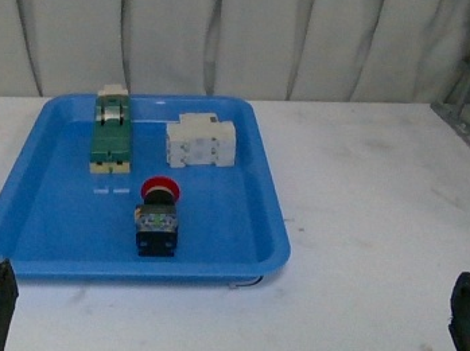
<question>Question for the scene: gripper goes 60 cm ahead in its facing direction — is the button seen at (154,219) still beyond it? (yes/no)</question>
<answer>No.</answer>
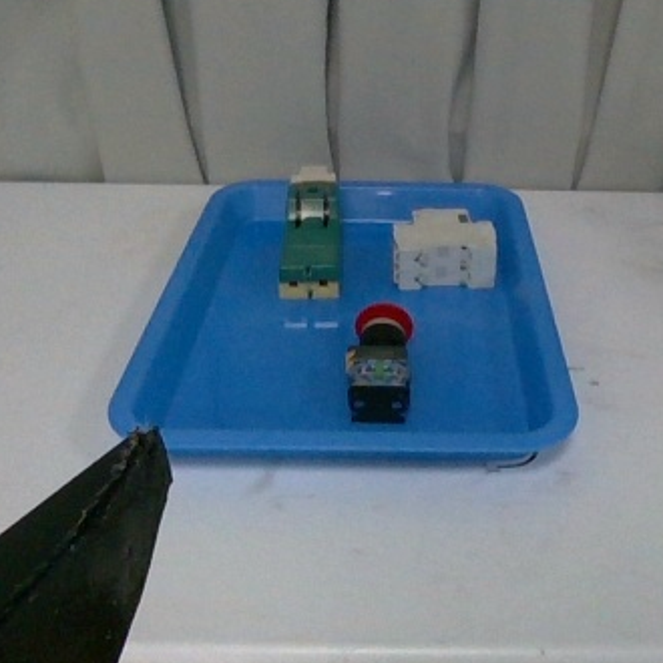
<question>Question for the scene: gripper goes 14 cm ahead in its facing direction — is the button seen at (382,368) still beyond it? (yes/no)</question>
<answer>Yes.</answer>
